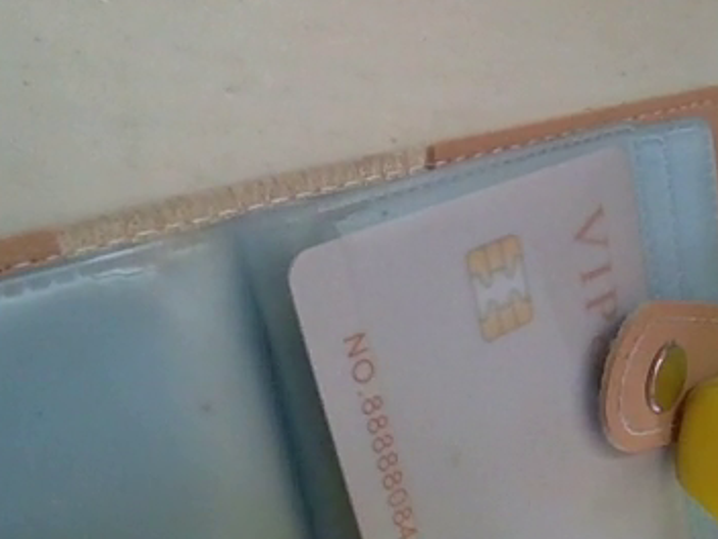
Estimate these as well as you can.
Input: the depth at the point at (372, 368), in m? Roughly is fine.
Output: Roughly 0.09 m.
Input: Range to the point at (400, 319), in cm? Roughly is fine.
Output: The point at (400, 319) sits about 9 cm away.
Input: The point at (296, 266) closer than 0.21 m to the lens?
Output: Yep
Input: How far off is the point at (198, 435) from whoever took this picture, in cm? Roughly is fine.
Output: That's 8 cm.
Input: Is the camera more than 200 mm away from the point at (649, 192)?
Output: Nope
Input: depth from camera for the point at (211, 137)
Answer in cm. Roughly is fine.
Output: Roughly 9 cm.
